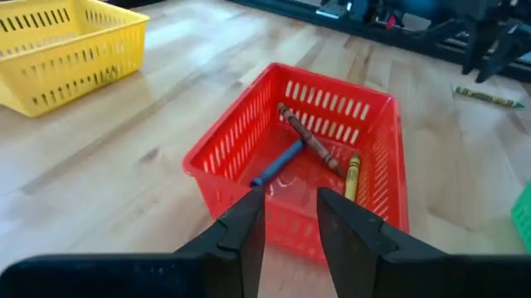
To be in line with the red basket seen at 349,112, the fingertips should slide 61 millimeters to the right.
